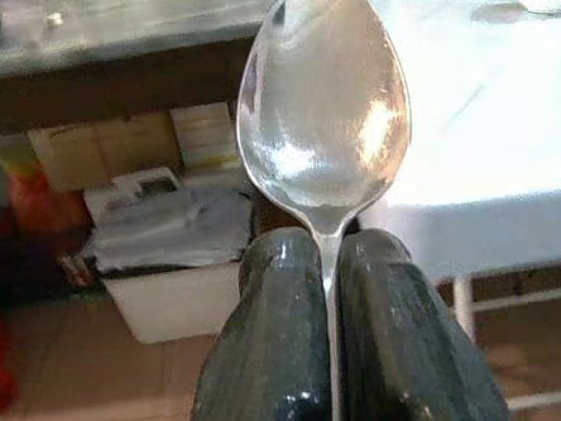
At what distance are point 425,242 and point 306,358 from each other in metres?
0.192

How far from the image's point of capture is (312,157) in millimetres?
114

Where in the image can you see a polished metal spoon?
(325, 110)

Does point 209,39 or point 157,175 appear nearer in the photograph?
point 209,39

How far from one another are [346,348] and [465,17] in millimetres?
491

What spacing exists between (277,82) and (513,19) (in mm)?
429

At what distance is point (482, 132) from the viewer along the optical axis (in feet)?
0.911

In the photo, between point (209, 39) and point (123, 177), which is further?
point (123, 177)

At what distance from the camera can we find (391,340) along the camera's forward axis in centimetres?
6.4

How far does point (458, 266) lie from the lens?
0.243m

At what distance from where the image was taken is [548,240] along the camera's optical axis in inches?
9.17

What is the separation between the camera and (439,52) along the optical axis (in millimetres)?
411

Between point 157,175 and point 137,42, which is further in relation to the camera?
point 157,175

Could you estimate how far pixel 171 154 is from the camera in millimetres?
1192

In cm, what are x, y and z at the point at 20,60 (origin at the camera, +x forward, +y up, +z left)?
(57.9, 16.8, 29.0)

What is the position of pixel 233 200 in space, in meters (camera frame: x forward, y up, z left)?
(1.151, 0.023, 0.107)

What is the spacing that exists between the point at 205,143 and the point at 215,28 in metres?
0.644

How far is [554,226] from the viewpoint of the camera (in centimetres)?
23.0
